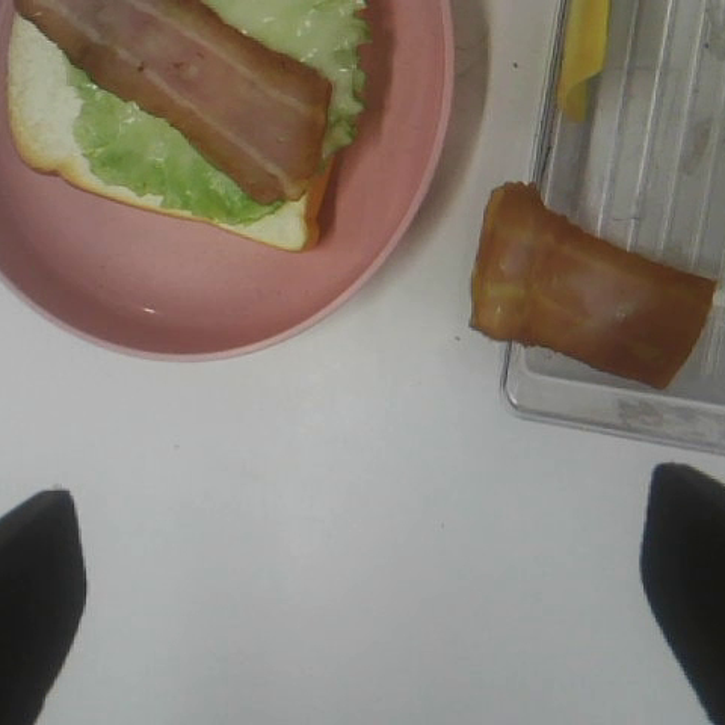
> Panning which way, right or left, would carry the sandwich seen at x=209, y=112 out of view before it ever reaches the centre?
right
> From the camera's own point of view, is the tray seen at x=697, y=165 toward its left or right?
right
